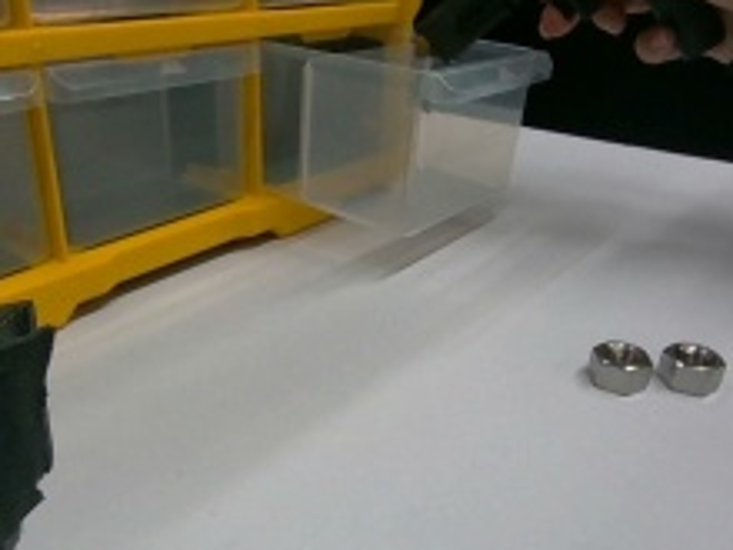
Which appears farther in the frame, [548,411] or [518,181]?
[518,181]

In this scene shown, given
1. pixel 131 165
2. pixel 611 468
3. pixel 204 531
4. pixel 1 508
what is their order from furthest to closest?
pixel 131 165, pixel 611 468, pixel 204 531, pixel 1 508

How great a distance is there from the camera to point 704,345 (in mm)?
322

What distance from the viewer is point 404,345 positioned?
1.014 feet

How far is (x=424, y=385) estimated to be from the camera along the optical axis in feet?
0.923

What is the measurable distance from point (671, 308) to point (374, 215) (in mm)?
150

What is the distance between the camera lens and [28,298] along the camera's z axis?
0.950ft

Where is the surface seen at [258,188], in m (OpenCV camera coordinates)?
(-0.060, -0.047, 0.395)

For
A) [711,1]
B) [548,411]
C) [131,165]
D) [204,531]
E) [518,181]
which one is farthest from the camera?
[518,181]

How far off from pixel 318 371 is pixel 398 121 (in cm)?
12.4

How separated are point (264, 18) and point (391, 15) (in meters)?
0.109

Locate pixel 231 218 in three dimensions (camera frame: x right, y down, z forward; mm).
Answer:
(-71, -29, 378)

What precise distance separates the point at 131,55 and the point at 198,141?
0.059 meters

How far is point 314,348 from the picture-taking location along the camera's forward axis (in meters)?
0.302

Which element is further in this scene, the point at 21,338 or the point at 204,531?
the point at 204,531

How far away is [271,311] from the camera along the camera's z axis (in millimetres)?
331

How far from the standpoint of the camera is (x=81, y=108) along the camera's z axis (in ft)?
0.991

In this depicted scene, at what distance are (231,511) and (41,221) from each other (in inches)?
6.31

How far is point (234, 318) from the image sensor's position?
32.2cm

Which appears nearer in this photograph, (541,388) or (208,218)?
(541,388)

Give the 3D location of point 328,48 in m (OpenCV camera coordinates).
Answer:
(-0.023, -0.129, 0.419)

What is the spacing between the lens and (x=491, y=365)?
0.298 meters

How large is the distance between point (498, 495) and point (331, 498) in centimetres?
5.2
